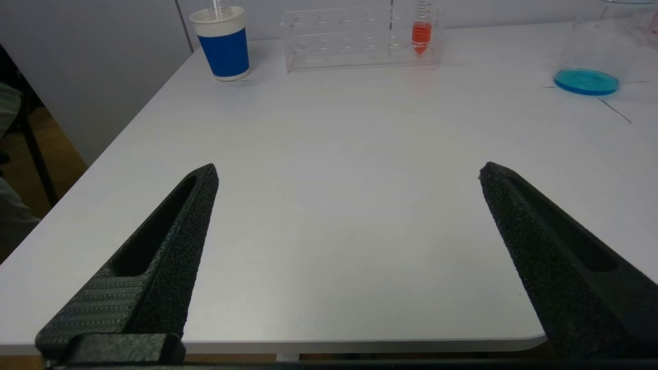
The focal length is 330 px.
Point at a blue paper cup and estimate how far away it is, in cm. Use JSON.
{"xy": [220, 30], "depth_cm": 46.2}
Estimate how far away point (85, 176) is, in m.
0.358
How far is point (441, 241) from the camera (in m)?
0.255
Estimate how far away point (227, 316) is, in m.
0.223
